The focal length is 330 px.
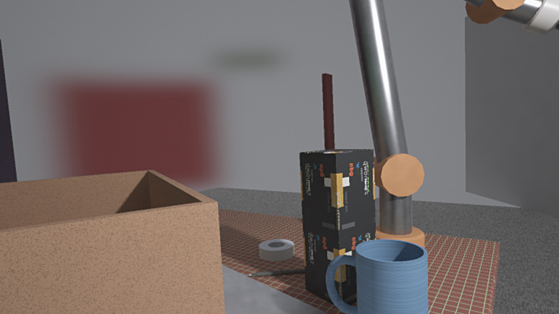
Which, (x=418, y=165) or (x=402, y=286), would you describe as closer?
(x=402, y=286)

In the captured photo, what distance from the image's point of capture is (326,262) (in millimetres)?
424

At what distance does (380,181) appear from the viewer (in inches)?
22.56

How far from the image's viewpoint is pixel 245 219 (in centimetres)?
88.7

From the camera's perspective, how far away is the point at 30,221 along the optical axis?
502mm

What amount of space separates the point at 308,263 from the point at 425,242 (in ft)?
1.004

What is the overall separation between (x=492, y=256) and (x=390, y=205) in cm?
18.2

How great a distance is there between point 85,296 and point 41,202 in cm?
37.8

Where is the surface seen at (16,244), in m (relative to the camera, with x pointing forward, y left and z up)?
(0.198, 0.158, -0.053)

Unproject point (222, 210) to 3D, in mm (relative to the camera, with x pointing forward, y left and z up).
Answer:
(1020, 174, -165)

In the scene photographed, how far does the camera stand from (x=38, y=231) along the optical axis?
203 millimetres

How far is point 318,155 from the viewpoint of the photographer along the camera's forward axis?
1.382 ft

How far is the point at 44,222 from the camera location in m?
0.511

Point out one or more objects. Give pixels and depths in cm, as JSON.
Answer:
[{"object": "box", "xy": [336, 215], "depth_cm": 40.2}, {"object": "mug", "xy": [387, 292], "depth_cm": 30.8}]

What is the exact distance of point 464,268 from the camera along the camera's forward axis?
512 mm

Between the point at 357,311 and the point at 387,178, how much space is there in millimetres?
263
